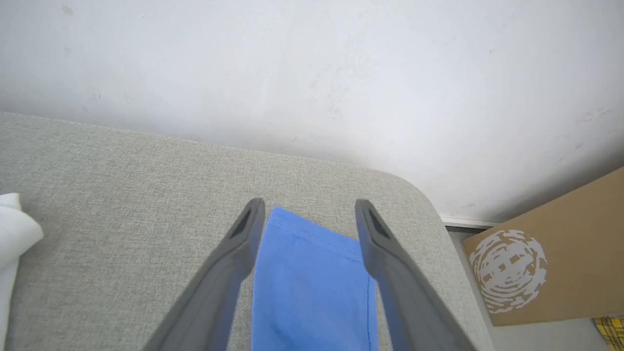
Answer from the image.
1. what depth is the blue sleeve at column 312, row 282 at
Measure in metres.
Around 0.201 m
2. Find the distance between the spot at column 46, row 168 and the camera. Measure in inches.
Around 7.6 in
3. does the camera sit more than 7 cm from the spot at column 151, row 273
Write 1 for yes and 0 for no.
1
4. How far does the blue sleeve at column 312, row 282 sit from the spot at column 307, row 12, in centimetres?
Around 26.2 cm
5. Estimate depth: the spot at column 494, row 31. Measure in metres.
Around 0.266 m
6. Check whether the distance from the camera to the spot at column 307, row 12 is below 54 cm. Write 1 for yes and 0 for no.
1
